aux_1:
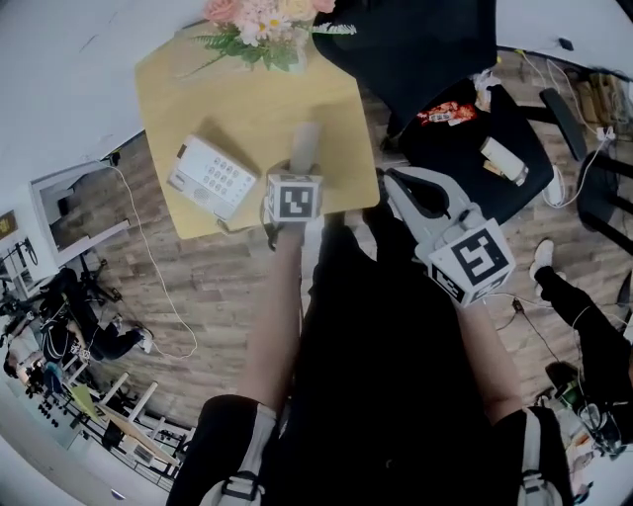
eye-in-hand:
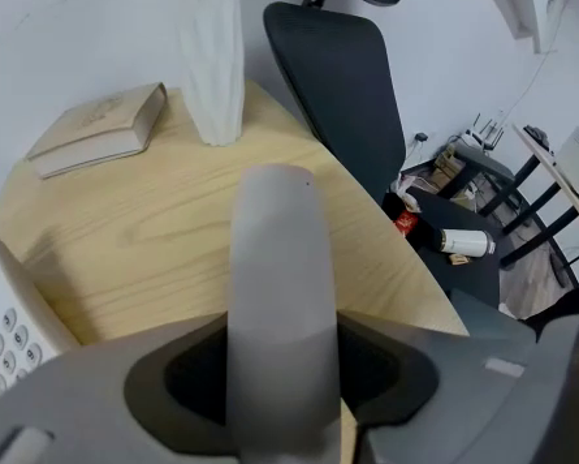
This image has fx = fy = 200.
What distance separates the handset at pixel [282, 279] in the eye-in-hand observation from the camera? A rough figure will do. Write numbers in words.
Nine centimetres
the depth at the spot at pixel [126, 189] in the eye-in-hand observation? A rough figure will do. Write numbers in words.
Nineteen centimetres
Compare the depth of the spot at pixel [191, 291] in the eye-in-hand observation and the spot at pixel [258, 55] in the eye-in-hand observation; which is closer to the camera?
The spot at pixel [191, 291] in the eye-in-hand observation
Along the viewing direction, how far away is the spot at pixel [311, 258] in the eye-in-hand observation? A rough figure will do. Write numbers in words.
Nine centimetres
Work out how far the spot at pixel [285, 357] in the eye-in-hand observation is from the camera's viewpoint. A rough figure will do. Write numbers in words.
Seven centimetres
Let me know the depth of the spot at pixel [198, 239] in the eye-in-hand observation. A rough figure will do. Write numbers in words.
Seventeen centimetres
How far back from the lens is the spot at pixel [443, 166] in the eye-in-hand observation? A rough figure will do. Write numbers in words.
One hundred twenty-three centimetres
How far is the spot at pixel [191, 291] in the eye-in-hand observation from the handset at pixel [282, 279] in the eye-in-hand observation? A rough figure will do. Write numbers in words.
Ten centimetres
